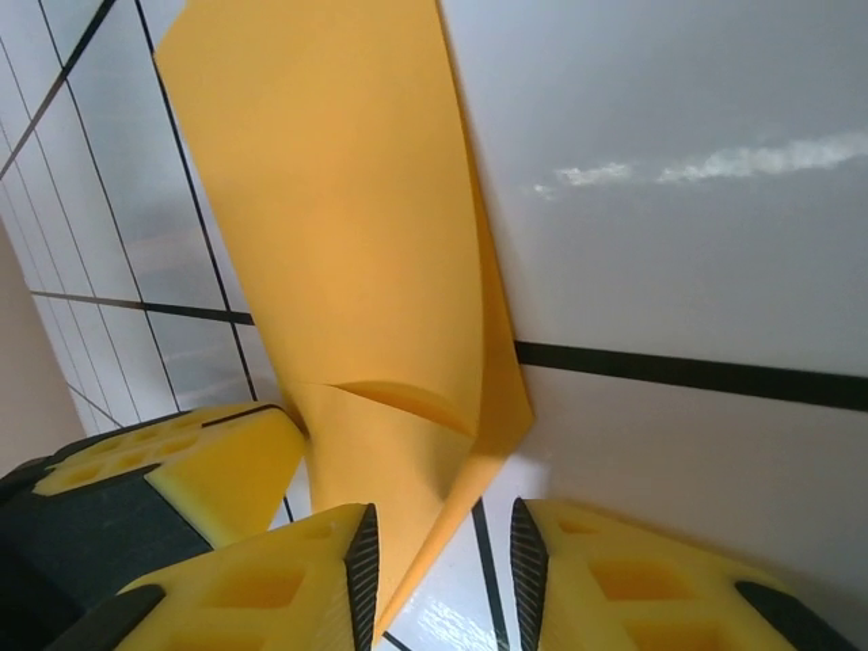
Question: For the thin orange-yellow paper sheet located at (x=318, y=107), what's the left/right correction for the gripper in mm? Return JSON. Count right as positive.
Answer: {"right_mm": -25}

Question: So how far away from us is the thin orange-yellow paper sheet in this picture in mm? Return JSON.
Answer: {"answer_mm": 105}

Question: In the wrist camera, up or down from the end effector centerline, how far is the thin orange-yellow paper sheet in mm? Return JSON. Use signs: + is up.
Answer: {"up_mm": 65}

